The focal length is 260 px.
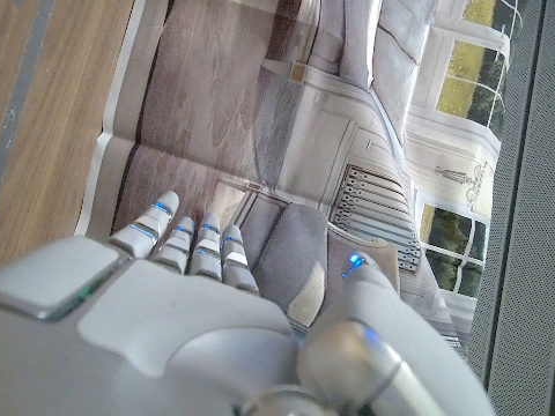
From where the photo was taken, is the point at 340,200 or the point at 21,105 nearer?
the point at 21,105

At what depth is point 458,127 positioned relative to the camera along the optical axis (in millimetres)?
633

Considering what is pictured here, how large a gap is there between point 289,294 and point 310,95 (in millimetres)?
308

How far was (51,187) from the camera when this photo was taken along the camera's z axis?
10.76 inches

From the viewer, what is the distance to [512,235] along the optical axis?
48.45 inches

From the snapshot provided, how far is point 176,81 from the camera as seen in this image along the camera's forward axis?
1.289ft

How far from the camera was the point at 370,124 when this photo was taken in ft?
1.481

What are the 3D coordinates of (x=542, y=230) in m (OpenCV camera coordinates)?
(1.031, 0.085, 1.156)

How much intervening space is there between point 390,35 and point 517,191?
1.089 meters

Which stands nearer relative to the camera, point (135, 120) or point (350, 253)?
point (135, 120)

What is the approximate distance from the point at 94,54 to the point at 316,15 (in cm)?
32.3

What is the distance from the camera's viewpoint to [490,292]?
4.082ft

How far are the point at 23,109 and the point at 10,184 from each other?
6.4 cm

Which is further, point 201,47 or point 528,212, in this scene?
point 528,212

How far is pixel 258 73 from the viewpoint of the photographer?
0.418 m

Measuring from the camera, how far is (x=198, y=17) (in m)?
0.396

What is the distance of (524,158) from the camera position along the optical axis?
4.155 ft

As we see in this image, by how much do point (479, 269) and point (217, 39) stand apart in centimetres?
71.7

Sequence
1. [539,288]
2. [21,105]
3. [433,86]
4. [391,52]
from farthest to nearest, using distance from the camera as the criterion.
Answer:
[539,288] → [433,86] → [391,52] → [21,105]

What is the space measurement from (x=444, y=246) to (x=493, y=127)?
0.273 meters

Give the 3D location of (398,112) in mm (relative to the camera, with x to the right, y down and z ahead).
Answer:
(250, -186, 586)

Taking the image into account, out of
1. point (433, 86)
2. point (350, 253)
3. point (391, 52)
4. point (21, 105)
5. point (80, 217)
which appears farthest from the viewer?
point (433, 86)

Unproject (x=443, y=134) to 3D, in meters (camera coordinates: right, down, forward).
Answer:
(0.364, -0.150, 0.630)
